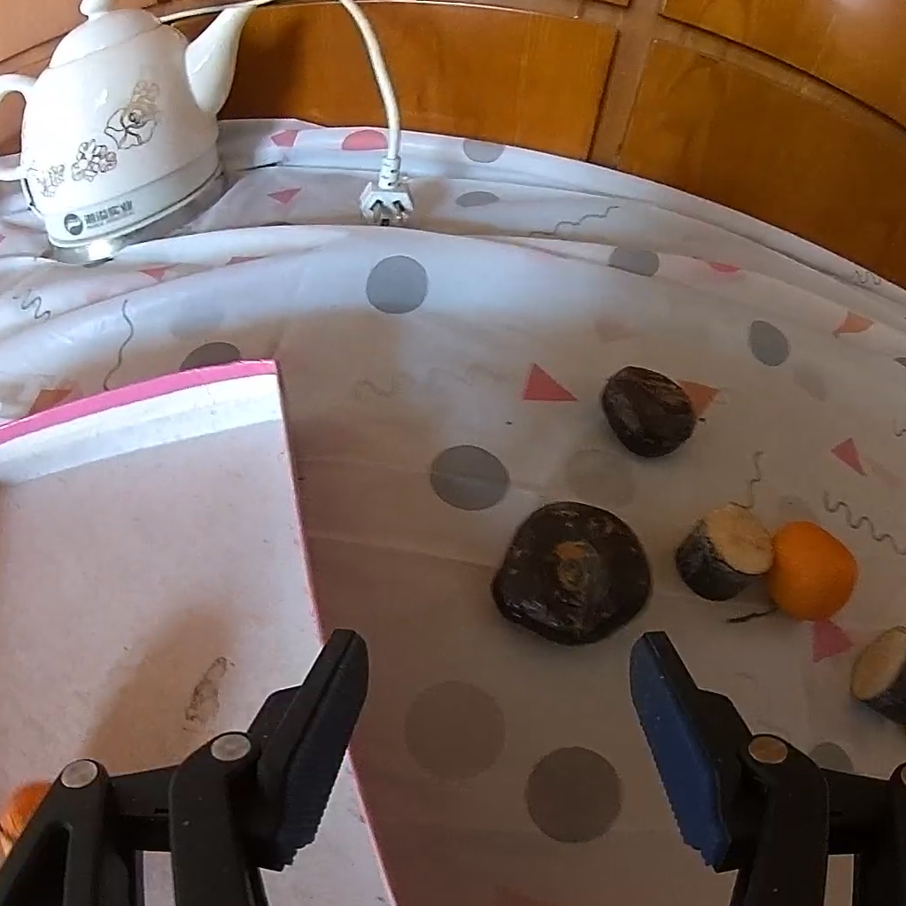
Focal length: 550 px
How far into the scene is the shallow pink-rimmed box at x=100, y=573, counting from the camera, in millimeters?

157 millimeters

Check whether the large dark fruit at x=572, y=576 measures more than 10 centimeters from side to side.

no

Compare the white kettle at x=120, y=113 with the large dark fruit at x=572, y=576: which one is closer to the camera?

the large dark fruit

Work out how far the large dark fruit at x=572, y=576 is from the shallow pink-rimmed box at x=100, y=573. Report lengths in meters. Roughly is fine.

0.17 meters

